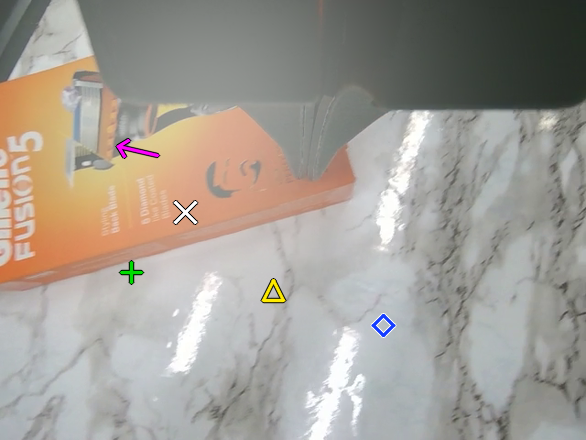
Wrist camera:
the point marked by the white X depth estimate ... 6.1 inches
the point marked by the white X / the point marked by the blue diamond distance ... 4.0 inches
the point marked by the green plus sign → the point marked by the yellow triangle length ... 2.8 inches
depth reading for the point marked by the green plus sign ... 7.0 inches
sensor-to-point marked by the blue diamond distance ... 6.3 inches
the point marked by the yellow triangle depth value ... 6.7 inches
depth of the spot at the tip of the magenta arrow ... 6.5 inches
